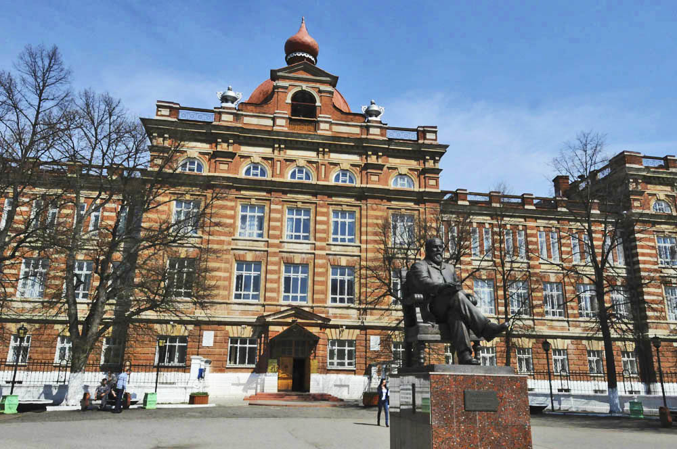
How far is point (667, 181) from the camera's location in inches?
1455

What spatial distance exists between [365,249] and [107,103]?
17.1m

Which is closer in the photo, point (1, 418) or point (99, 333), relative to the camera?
point (1, 418)

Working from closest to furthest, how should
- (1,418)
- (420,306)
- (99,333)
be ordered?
(420,306)
(1,418)
(99,333)

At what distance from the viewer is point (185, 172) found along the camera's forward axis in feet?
99.4

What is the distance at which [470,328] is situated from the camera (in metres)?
7.53

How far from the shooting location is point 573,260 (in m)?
36.1

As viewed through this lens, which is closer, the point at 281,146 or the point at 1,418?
the point at 1,418

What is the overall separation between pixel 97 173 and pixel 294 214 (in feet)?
39.9

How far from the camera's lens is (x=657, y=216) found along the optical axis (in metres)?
36.1

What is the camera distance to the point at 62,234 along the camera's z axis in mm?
18828

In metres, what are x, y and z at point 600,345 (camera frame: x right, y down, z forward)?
(18.18, 8.38, 33.62)

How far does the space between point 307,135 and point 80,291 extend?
17.4 m

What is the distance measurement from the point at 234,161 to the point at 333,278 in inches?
397

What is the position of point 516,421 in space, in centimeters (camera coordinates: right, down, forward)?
(250, 278, 684)

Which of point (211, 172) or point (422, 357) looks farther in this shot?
point (211, 172)

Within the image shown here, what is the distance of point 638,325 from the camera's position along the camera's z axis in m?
33.5

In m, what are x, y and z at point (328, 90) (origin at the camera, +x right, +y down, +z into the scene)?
(-0.74, -9.50, 34.31)

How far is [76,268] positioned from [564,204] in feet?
113

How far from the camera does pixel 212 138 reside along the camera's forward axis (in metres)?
32.2

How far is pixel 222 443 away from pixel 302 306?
17.9 metres

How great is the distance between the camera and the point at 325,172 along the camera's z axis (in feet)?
108

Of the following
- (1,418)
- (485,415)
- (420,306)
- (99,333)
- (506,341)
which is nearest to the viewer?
(485,415)
